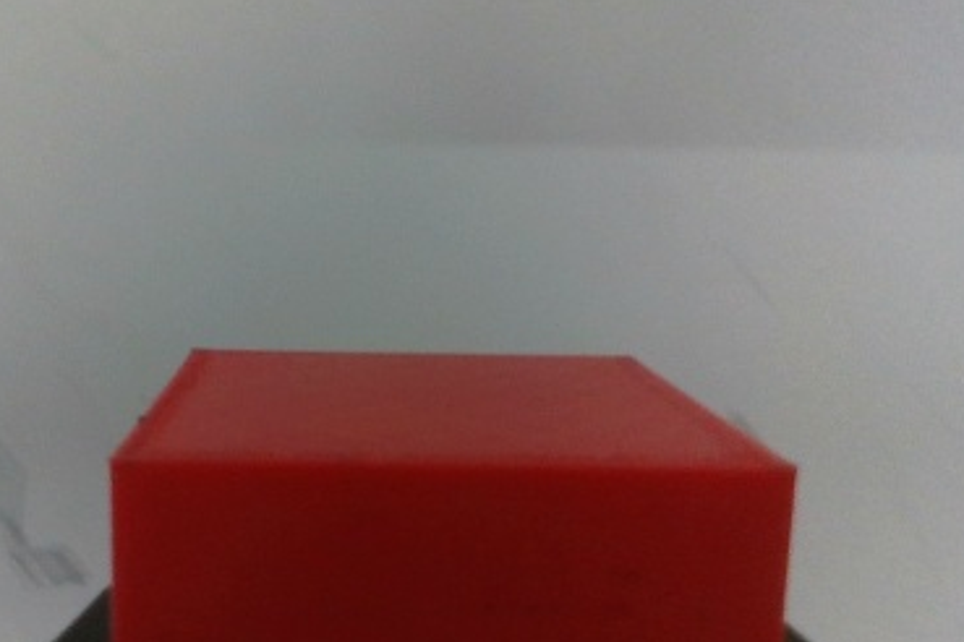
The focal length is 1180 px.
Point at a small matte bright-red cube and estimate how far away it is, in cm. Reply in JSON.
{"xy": [448, 598], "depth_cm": 9.2}
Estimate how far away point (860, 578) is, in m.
0.247
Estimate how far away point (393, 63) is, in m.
0.244
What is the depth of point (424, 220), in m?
0.245
